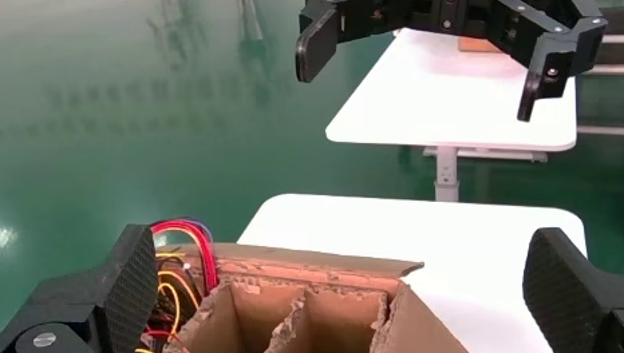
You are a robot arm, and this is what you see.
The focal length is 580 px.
distance from camera to the white tabletop located at column 492, row 249 in m?
=> 0.96 m
Next, the distance between the point at column 597, row 193 and the white tabletop located at column 492, row 249. Give it in m.
=> 1.39 m
Which is the more faraway one, the point at column 354, row 119 or the point at column 299, row 138?
=> the point at column 299, row 138
In this image, which is closer: the point at column 367, row 218 or the point at column 597, row 193?
=> the point at column 367, row 218
From this vantage point, how far off is the point at column 524, row 181 in m?
=> 2.23 m
which is nearer, the point at column 228, row 88 or the point at column 271, row 46
=> the point at column 228, row 88
